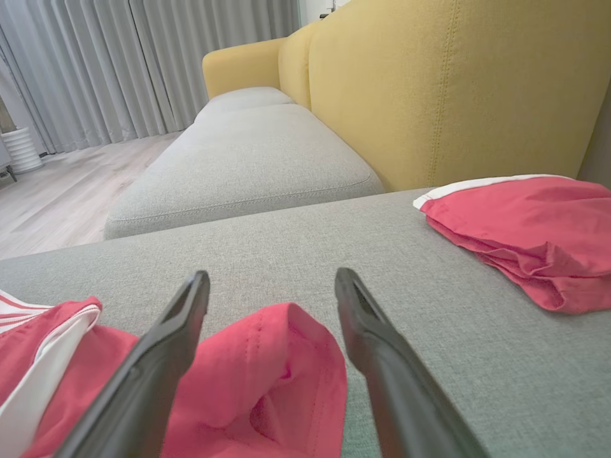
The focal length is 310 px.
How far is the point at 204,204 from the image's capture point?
1.804ft

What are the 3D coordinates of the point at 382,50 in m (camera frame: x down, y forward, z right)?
(-0.345, 0.651, 0.146)

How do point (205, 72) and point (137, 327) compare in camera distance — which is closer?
point (137, 327)

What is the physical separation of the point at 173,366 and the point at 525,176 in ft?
1.22

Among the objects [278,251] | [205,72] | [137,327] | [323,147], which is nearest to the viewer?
[137,327]

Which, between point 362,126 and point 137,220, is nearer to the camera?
point 137,220

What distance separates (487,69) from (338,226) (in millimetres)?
350

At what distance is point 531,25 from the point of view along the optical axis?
0.47 metres

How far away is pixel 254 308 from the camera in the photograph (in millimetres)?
224

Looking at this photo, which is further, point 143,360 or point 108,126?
point 108,126

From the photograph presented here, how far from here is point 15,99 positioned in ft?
9.12

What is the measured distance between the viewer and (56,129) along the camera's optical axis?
3.08 m

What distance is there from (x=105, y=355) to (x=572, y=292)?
285 millimetres

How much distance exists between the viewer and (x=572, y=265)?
0.22 m

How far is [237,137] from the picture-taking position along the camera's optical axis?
84.2 cm

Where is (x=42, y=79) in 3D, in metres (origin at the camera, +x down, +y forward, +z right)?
(-1.503, 2.871, -2.597)

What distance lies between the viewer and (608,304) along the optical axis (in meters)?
0.22

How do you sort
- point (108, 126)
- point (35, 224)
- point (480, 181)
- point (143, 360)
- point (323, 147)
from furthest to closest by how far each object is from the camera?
point (108, 126) > point (35, 224) > point (323, 147) > point (480, 181) > point (143, 360)

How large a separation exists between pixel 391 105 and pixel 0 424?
67.8cm

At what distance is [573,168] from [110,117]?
3.73 metres

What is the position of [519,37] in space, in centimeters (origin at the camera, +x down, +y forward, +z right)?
(-26.3, 47.3, 29.2)

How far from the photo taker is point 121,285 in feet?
0.86
